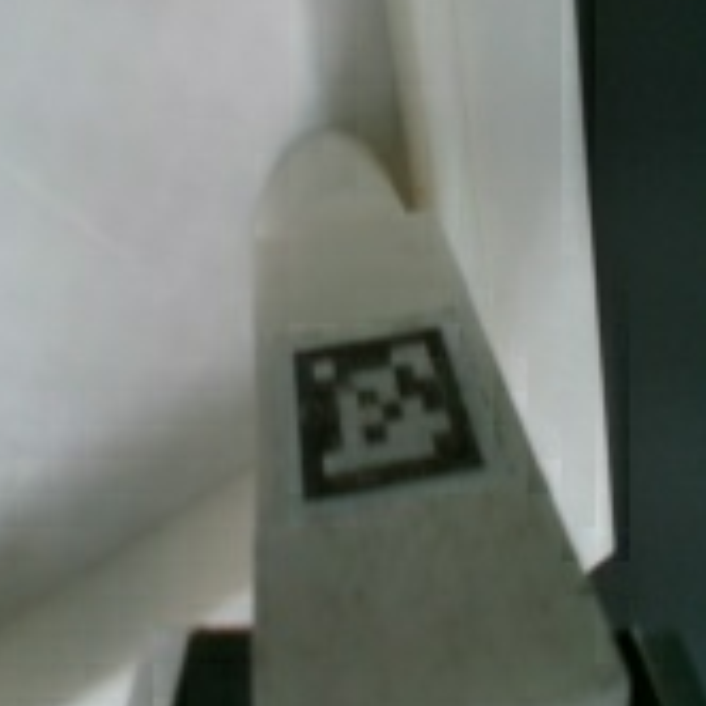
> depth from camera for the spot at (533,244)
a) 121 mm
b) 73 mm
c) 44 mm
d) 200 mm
a
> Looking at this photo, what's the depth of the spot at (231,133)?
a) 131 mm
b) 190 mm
a
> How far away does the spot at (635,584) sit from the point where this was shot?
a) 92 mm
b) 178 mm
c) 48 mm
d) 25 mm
b
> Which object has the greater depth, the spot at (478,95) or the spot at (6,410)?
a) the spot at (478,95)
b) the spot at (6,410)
b
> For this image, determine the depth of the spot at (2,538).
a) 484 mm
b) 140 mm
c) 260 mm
b
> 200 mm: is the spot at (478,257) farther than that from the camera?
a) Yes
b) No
b
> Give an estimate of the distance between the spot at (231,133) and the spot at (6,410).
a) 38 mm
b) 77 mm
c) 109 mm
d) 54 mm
d
